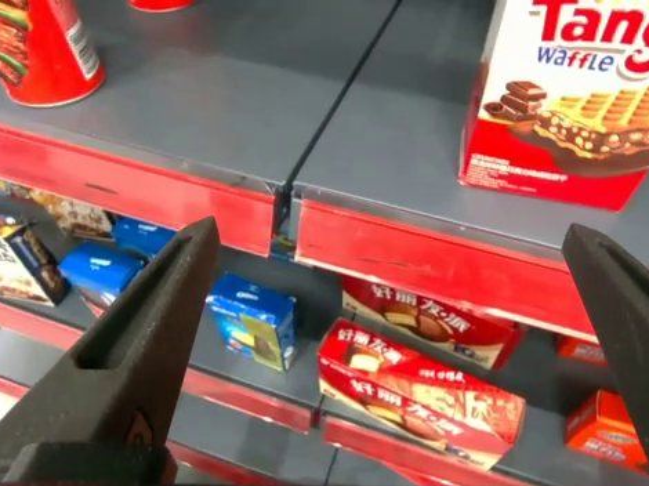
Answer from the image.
[request] How long is the red carton near (445, 409)?
1. 23.6cm
2. 45.4cm
[reply] 1
[request] which is deeper the red carton near (445, 409) or the glossy rectangular wafer box near (599, 66)
1. the glossy rectangular wafer box
2. the red carton
[reply] 2
